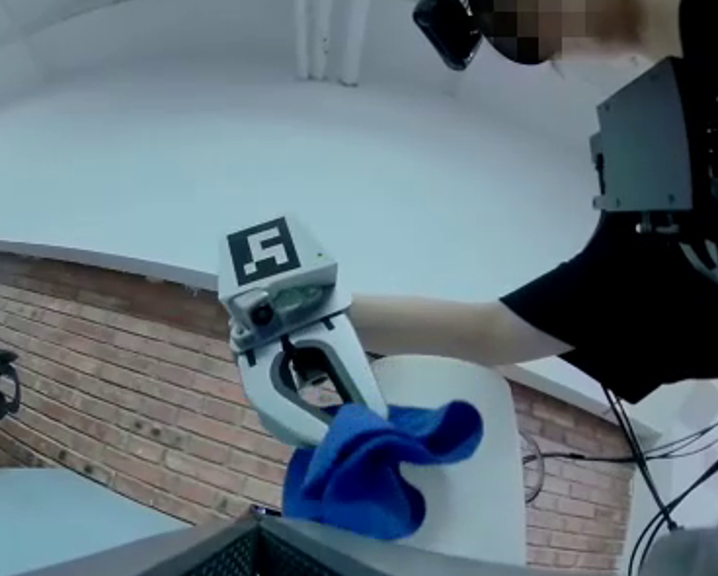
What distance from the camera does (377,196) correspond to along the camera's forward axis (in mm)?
1094

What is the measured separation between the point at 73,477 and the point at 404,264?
1.172 meters

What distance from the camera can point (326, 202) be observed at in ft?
3.361

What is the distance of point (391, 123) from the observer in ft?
4.656

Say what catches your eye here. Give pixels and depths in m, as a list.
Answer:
- cloth (375, 461): 0.127 m

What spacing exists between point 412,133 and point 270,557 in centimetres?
158.4

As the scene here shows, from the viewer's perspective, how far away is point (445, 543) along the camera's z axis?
0.507ft

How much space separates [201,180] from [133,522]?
3.622 feet

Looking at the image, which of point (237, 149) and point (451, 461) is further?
point (237, 149)

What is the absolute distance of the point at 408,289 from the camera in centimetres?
90.3

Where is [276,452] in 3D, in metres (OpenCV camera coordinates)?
(-0.203, 0.435, 0.685)

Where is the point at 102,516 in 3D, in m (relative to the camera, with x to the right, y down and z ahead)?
(-0.523, 0.474, 0.338)

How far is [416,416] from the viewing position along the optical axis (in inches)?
6.46

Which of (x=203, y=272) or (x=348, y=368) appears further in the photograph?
(x=203, y=272)

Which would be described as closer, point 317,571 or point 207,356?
point 317,571

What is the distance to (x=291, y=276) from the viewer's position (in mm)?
230

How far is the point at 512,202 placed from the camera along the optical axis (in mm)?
1302

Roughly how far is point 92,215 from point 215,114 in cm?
75.0
